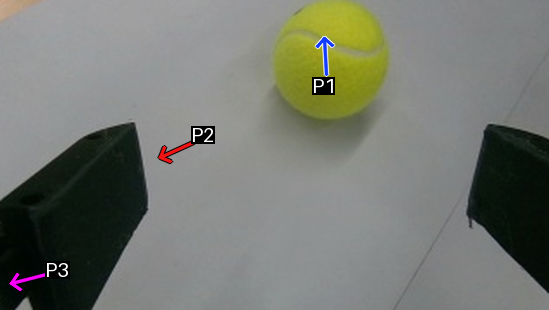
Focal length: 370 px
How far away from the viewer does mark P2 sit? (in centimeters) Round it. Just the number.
22
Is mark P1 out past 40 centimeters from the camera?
no
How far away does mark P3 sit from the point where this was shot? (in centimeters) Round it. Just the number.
6
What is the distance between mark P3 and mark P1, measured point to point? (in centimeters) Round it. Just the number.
17
